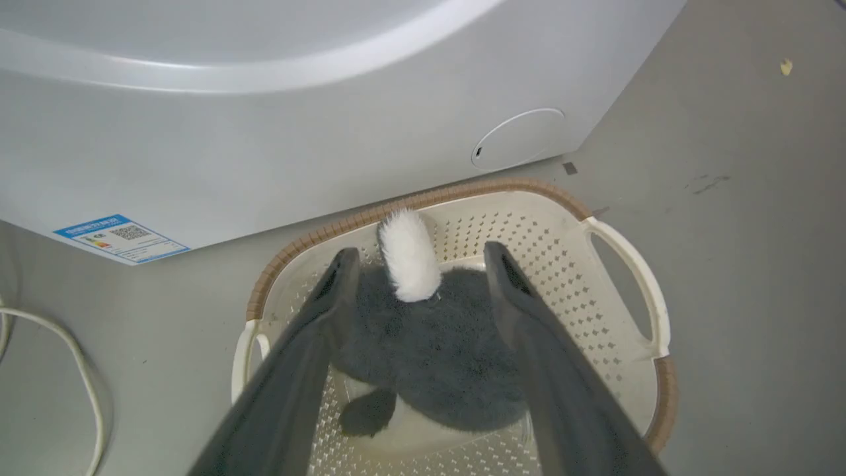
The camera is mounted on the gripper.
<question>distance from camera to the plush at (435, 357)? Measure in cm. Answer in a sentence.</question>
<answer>The distance from the camera to the plush at (435, 357) is 27.2 cm.</answer>
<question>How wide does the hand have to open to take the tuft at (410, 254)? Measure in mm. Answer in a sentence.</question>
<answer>To fit around the tuft at (410, 254), the fingers should spread 45 mm.</answer>
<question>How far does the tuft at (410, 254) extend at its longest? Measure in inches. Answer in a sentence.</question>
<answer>The estimate for the length of the tuft at (410, 254) is 3.3 in.</answer>
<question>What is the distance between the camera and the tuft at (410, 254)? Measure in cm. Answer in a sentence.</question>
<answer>The tuft at (410, 254) has a depth from the camera of 27.7 cm.</answer>
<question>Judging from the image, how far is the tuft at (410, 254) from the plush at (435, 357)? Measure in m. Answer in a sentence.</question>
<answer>The actual distance between the tuft at (410, 254) and the plush at (435, 357) is close to 0.089 m.</answer>
